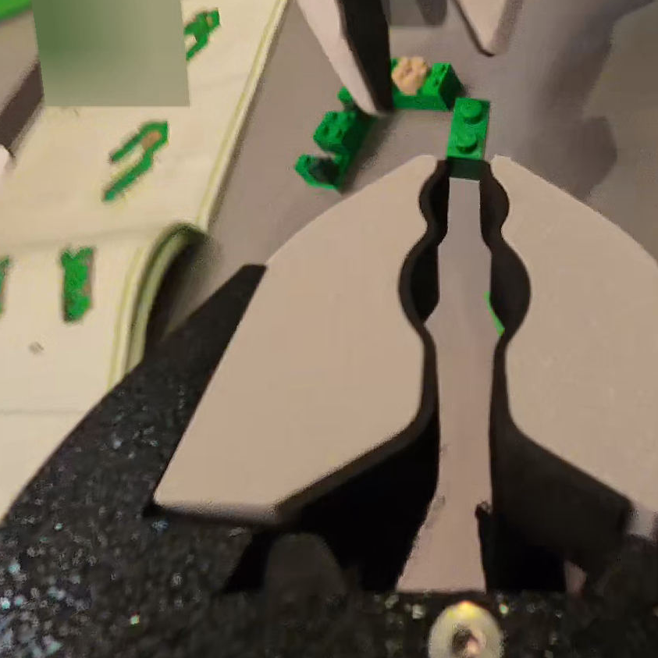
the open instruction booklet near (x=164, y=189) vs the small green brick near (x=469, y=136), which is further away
the open instruction booklet

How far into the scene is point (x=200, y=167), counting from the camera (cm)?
32.3cm

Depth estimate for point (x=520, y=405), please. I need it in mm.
74mm

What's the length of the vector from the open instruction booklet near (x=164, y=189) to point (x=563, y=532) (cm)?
29.4cm

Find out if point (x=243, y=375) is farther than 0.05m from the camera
yes

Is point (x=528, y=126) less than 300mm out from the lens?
yes

